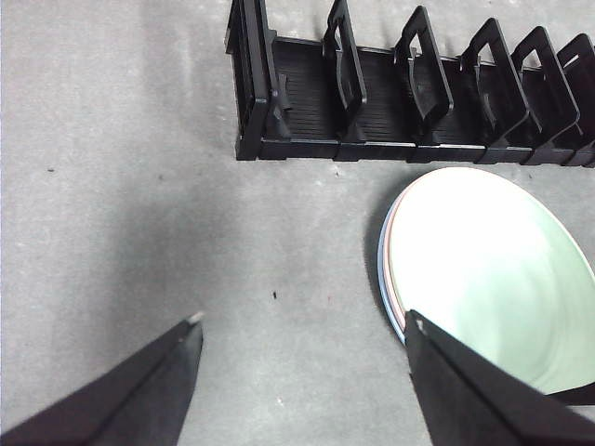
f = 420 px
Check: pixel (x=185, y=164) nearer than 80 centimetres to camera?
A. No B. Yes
B
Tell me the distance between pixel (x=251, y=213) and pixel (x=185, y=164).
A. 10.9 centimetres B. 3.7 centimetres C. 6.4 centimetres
C
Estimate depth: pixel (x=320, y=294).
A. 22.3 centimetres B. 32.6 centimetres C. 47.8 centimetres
B
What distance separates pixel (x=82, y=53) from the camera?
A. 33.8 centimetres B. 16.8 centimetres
A
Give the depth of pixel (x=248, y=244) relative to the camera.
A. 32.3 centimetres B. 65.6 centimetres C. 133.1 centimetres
A
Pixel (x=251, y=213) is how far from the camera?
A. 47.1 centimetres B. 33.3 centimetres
B
